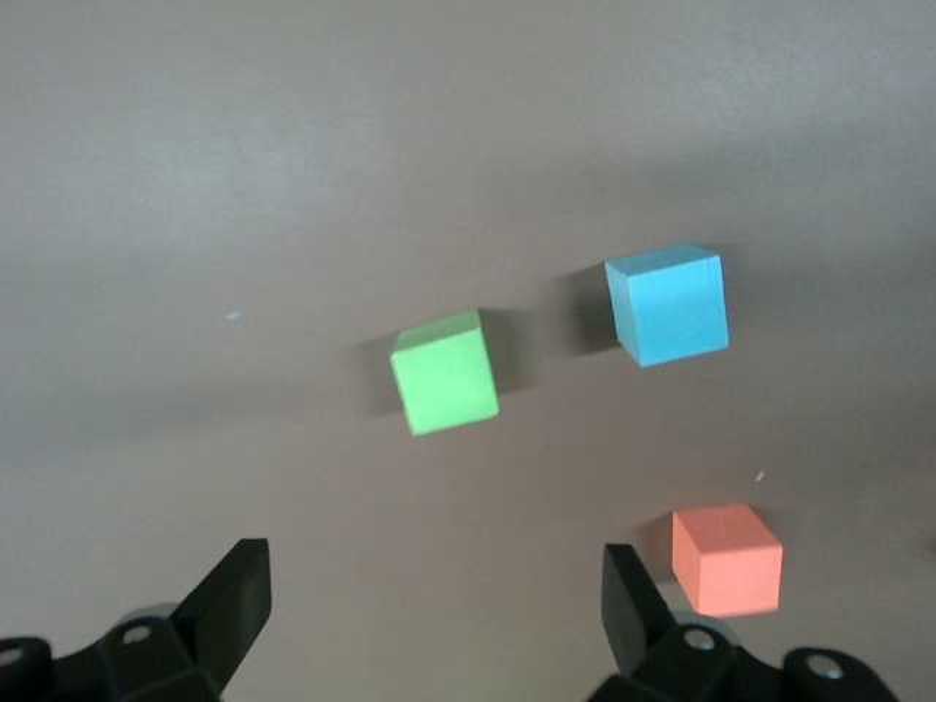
Operator: Width across the green cube at pixel <443, 375>, please.
Robot: 2.5 inches
Operator: To grasp the orange block at pixel <726, 559>, what opening width is needed?
Robot: 3.5 inches
Operator: Which of the two, the orange block at pixel <726, 559> or the light blue block at pixel <667, 303>, is further from the camera?
Robot: The orange block
